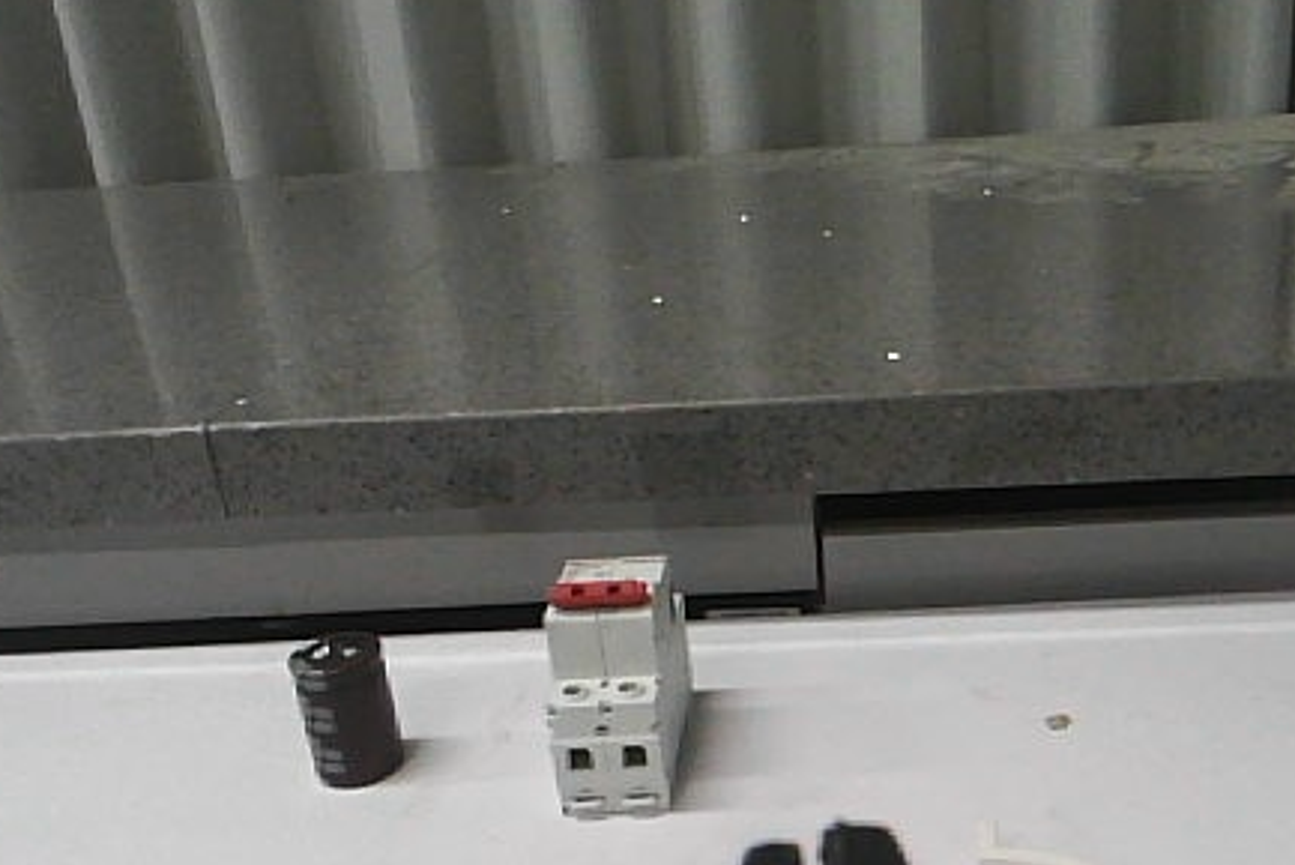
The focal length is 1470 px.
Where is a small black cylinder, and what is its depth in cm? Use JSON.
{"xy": [342, 683], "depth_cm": 48.8}
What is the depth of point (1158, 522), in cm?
58.2
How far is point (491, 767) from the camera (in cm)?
51.0
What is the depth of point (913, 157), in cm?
102.9
